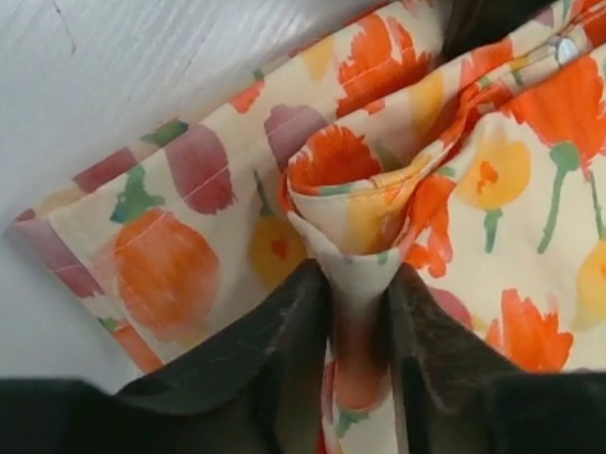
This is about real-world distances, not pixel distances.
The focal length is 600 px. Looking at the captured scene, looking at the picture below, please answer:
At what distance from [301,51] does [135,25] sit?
1.59 inches

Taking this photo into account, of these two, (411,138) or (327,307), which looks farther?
(411,138)

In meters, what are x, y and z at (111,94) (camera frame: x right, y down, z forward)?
(-0.046, -0.032, 0.150)

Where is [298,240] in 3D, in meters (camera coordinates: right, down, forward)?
(-0.001, 0.003, 0.161)

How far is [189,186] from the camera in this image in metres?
0.144

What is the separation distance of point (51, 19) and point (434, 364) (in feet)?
0.382

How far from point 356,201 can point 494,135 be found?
0.050 m

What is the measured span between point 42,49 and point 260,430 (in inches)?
4.36

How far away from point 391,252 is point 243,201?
4.1 centimetres

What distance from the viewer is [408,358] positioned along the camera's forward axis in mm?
85

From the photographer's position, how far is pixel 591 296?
0.188 meters

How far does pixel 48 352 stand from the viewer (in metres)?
0.154

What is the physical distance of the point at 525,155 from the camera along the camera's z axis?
0.167 m

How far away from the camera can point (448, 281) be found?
16.1 cm

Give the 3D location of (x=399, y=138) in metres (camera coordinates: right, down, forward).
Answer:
(0.027, -0.024, 0.163)

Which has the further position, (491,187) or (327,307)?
(491,187)

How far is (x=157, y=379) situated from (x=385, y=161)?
9.9 cm

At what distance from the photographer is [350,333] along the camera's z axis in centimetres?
13.9

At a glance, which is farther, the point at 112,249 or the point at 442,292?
the point at 442,292

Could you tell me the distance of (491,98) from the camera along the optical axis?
16.9 centimetres

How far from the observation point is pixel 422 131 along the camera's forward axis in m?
0.165
